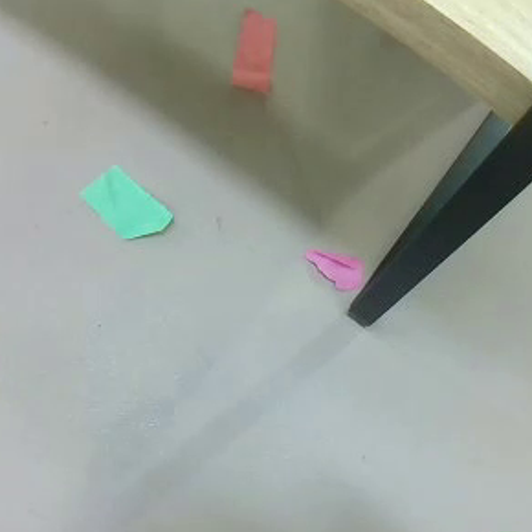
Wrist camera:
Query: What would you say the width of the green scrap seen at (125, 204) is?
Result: roughly 2.2 centimeters
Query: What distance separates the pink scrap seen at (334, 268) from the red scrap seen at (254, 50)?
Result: roughly 11.2 centimeters
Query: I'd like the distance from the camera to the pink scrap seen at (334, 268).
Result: roughly 27.1 centimeters
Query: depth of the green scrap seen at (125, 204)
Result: roughly 26.7 centimeters
